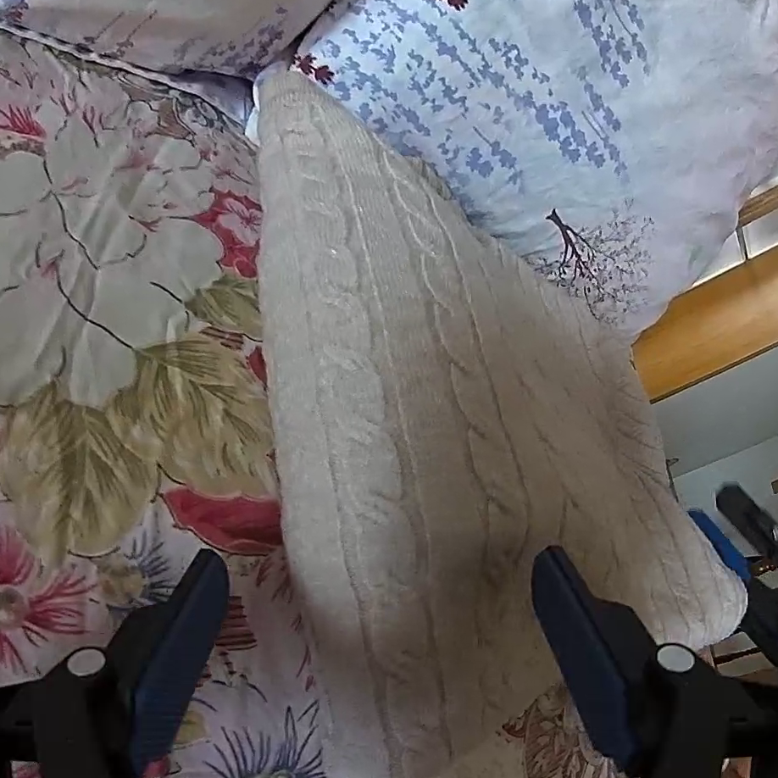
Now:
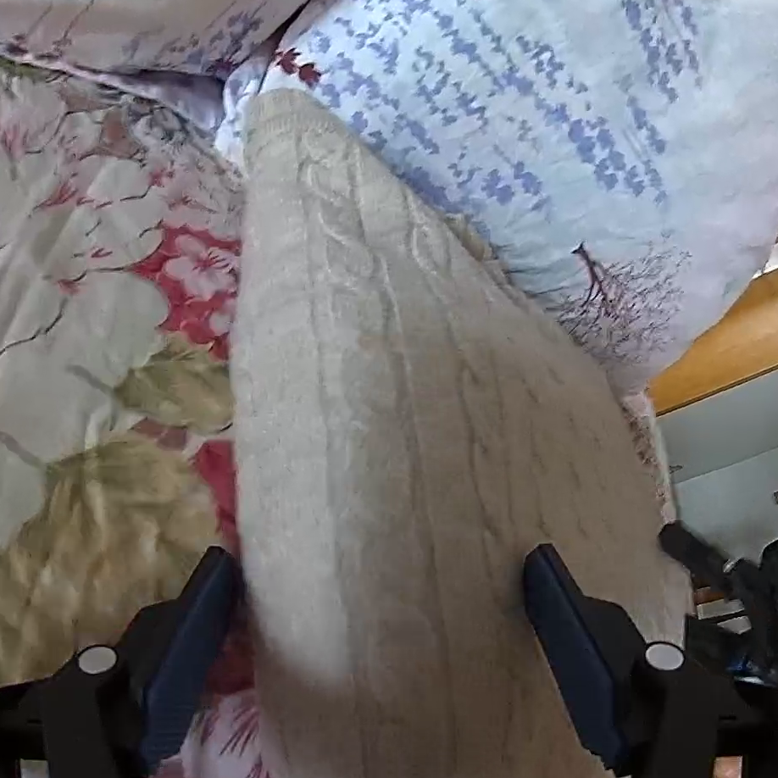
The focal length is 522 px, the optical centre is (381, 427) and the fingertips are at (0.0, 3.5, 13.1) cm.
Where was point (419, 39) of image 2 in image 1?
[411, 44]
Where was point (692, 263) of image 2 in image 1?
[656, 229]
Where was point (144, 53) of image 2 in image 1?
[191, 56]
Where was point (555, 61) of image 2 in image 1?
[521, 57]
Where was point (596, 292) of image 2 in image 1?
[570, 255]
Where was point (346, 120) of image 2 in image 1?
[354, 110]
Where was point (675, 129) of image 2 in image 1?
[628, 110]
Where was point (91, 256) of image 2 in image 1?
[163, 207]
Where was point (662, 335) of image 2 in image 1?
[634, 297]
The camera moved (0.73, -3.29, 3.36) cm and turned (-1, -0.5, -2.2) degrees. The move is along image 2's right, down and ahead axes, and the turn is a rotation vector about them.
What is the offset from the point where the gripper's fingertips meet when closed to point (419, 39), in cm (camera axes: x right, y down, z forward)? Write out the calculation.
In image 1: (411, 44)
Lens distortion: too large to triangulate
Depth ≈ 14.0 cm
Right of the camera ≈ 1.3 cm
Down from the camera ≈ -13.1 cm
Offset = (right, down, depth) - fingertips = (1.3, -13.1, 14.0) - (0.0, 3.5, 13.1) = (1.3, -16.6, 0.9) cm
Between the fingers? no
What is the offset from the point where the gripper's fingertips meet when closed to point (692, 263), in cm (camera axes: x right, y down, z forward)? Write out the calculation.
In image 1: (656, 229)
Lens distortion: too large to triangulate
Depth ≈ 25.8 cm
Right of the camera ≈ 18.4 cm
Down from the camera ≈ -9.7 cm
Offset = (right, down, depth) - fingertips = (18.4, -9.7, 25.8) - (0.0, 3.5, 13.1) = (18.4, -13.2, 12.7) cm
Between the fingers? no
